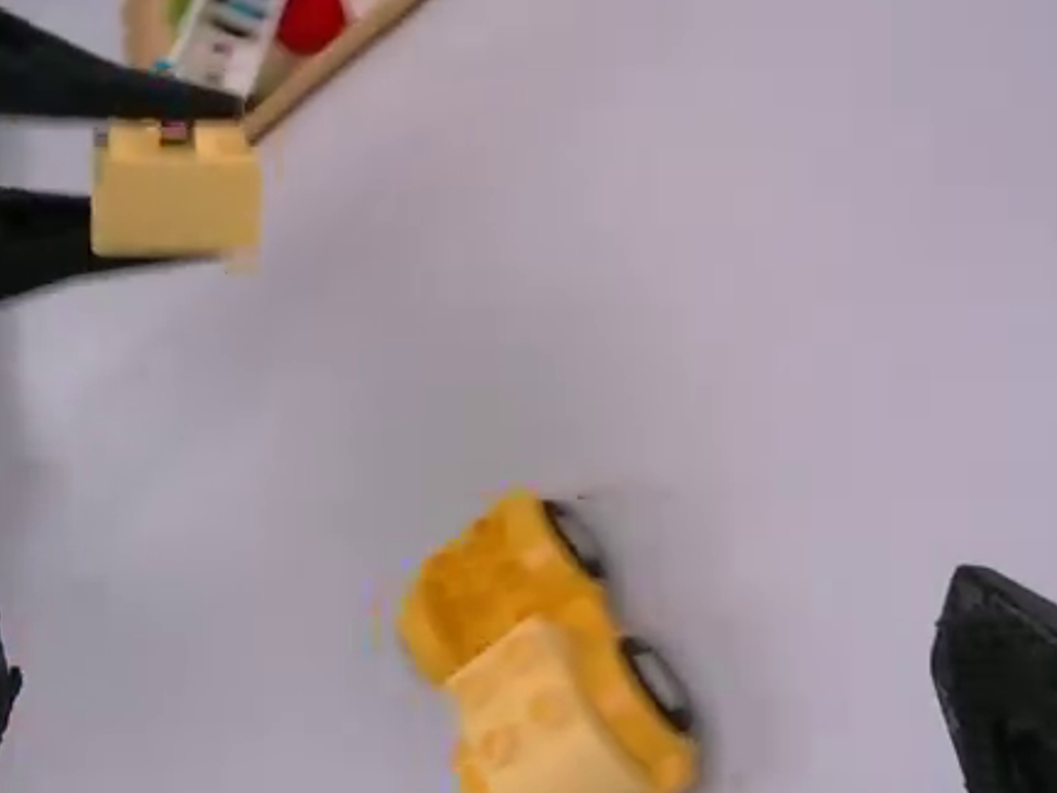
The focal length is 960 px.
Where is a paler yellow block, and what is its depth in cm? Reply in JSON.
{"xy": [179, 189], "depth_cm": 18.6}
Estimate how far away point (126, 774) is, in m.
0.355
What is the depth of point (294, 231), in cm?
46.2
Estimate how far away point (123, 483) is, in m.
0.442
